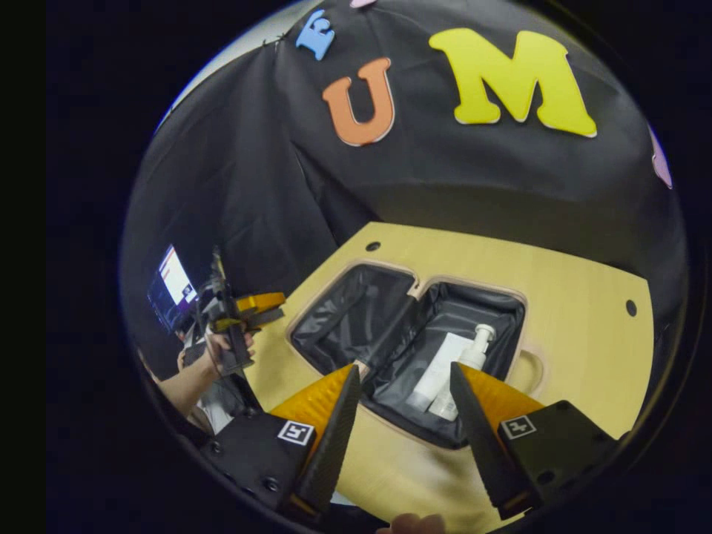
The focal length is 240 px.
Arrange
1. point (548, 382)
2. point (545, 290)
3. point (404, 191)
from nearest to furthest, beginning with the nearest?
1. point (548, 382)
2. point (545, 290)
3. point (404, 191)

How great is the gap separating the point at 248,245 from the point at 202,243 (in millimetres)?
278

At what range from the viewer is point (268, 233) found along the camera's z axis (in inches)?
36.23

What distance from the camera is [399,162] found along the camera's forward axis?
62.0cm

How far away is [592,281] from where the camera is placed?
1.183 ft

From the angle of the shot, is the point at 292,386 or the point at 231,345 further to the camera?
the point at 292,386

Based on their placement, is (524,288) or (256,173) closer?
(524,288)

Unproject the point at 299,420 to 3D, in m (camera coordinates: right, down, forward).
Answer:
(-0.029, 0.075, 0.085)

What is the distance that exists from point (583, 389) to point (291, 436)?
18.22 inches

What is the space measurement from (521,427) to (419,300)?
405 mm

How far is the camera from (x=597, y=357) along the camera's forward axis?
24.5cm

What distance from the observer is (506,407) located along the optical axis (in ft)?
0.25

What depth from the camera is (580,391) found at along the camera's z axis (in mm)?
222

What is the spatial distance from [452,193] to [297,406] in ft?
2.27

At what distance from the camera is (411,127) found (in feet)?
1.76

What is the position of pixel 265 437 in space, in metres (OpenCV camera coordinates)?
(-0.039, 0.070, 0.065)

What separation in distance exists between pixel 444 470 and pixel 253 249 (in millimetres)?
1048

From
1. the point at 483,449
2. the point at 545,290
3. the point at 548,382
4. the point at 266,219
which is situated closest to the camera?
the point at 483,449

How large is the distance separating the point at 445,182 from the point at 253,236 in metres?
0.75

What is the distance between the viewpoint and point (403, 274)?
21.45 inches

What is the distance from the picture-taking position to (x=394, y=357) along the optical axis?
425 millimetres

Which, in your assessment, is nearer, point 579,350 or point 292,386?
point 579,350

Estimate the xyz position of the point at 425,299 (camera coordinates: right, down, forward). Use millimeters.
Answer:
(136, 70, 463)
